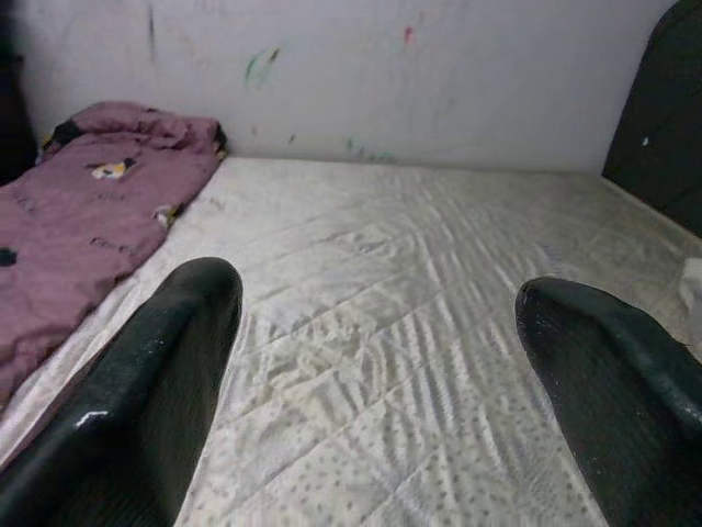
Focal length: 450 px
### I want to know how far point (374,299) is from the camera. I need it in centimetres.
Roughly 78.0 centimetres.

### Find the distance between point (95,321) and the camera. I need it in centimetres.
It's 68.6 centimetres away.

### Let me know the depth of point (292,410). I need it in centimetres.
Close to 56.3 centimetres.

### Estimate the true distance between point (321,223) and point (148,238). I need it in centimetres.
Straight line: 36.5 centimetres.

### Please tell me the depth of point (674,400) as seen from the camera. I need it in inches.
Estimated at 2.3 inches.

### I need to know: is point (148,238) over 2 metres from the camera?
No

